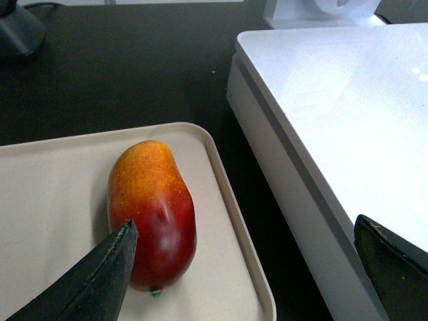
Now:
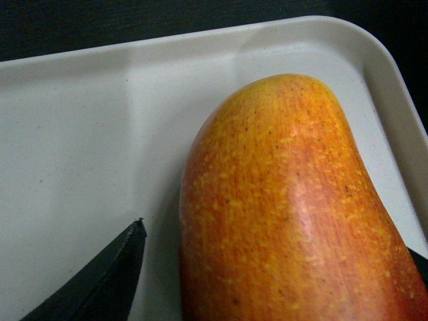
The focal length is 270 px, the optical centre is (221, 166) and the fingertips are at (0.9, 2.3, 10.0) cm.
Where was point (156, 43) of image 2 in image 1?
[107, 133]
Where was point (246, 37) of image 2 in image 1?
[149, 131]
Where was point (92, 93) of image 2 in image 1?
[74, 155]
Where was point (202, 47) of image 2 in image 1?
[129, 135]
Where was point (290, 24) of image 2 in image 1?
[168, 125]
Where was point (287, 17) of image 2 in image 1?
[167, 122]
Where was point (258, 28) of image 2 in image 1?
[154, 127]
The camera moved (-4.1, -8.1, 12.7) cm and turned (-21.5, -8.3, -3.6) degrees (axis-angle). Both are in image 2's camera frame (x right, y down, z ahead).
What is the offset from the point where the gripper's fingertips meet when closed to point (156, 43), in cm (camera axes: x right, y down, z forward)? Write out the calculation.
In image 1: (107, 133)
Lens distortion: small
Corrected for the turn = (107, 133) rotated by (21.5, 8.3, 3.6) degrees = (145, 18)
Disparity in y = 18 − 43 = -25 px
Pixels from centre = 18 − 166 = -148 px
Depth = (focal length × move down − pixels from centre × move ahead) ÷ disparity = (270 × (-8.1) − (-148) × 12.7) ÷ (-25) = (-2187 − (-1879.6)) ÷ (-25) = -307.4 ÷ (-25) = 12.3 cm
Right of the camera = (x − centre x) × depth ÷ focal length = (156 − 221) × 12.3 ÷ 270 = -3.0 cm
Down from the camera = (y − centre y) × depth ÷ focal length = (43 − 166) × 12.3 ÷ 270 = -5.6 cm
From the fingertips = (right, down, depth) − fingertips = (-3.0, -5.6, 12.3) − (0.9, 2.3, 10.0) = (-3.9, -7.9, 2.3) cm
Between the fingers? no
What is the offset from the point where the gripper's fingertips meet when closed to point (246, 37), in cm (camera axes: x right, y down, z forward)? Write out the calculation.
In image 1: (149, 131)
Lens distortion: small
Corrected for the turn = (149, 131) rotated by (21.5, 8.3, 3.6) degrees = (189, 16)
Disparity in x = 189 − 246 = -57 px
Pixels from centre = 189 − 221 = -32 px
Depth = (focal length × move right − pixels from centre × move ahead) ÷ disparity = (270 × (-4.1) − (-32) × 12.7) ÷ (-57) = (-1107 − (-406.4)) ÷ (-57) = -700.6 ÷ (-57) = 12.3 cm
Right of the camera = (x − centre x) × depth ÷ focal length = (246 − 221) × 12.3 ÷ 270 = 1.1 cm
Down from the camera = (y − centre y) × depth ÷ focal length = (37 − 166) × 12.3 ÷ 270 = -5.9 cm
From the fingertips = (right, down, depth) − fingertips = (1.1, -5.9, 12.3) − (0.9, 2.3, 10.0) = (0.2, -8.2, 2.3) cm
Between the fingers? no
